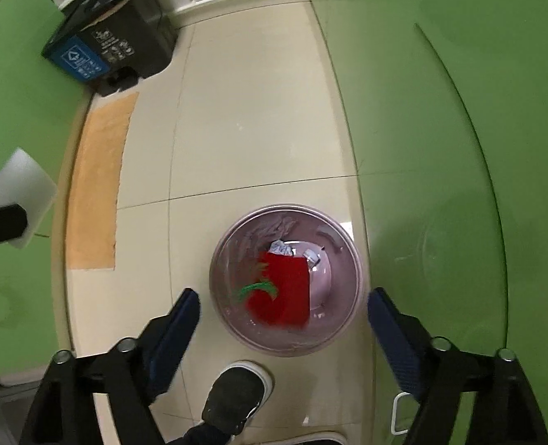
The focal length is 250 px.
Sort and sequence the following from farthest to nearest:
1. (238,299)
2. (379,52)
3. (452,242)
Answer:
(238,299), (379,52), (452,242)

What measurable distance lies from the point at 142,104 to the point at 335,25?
25.11 inches

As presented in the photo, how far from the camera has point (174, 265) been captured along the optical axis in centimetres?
57.5

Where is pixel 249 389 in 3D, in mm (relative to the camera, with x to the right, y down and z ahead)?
(-55, 354, 454)

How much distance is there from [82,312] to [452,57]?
0.968 meters

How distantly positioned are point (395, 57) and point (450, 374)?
0.263 metres

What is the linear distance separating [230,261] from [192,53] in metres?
0.762

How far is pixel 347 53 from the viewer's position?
0.370m

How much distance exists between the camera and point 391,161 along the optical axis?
10.88 inches

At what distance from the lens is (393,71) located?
0.680ft

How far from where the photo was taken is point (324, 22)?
49.6 centimetres

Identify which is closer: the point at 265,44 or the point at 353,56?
the point at 353,56

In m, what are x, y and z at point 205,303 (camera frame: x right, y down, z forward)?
(-0.159, 0.186, 0.545)

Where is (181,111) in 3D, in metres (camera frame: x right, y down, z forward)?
(-0.273, -0.326, 0.659)

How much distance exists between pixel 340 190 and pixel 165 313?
0.512 m

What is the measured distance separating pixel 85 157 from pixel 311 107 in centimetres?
78.9

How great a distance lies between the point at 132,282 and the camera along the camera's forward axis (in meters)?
0.587

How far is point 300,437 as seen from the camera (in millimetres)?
440

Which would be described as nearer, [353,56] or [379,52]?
[379,52]

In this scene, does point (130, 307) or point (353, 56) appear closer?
point (353, 56)

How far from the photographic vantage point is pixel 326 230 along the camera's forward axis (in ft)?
1.254

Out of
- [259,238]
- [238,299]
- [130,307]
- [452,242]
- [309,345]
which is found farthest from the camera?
[130,307]

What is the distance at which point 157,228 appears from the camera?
60.0cm
